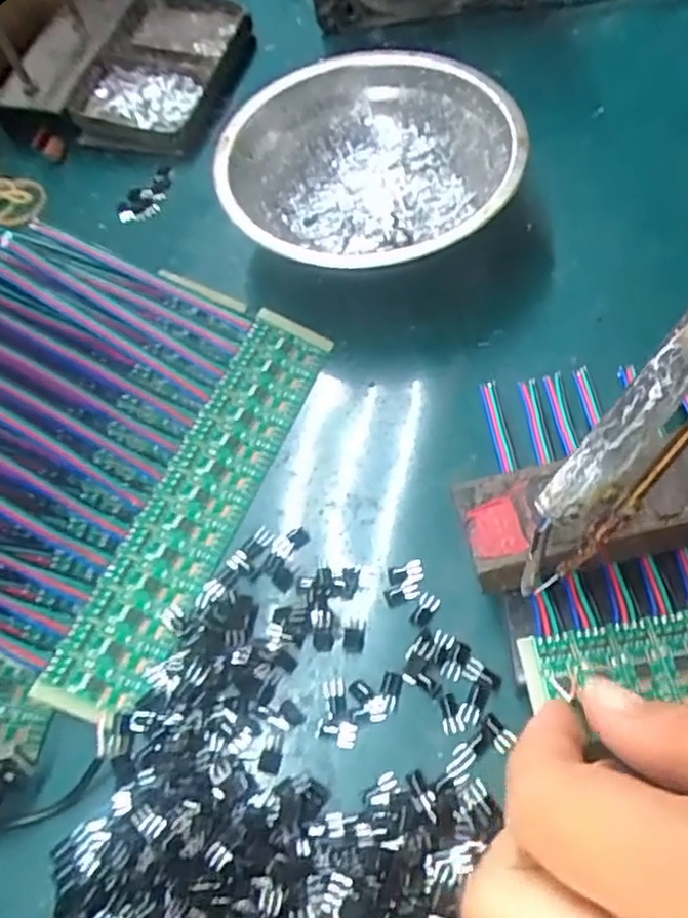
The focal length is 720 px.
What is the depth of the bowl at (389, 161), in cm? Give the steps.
Opposite edges: (213, 161), (528, 161)
Actual size ~ 13.6 cm
Size in the image = 528 - 213 = 315 px
Depth = focal length * actual size / size in the image = 720 * 13.6 / 315 = 31.1 cm
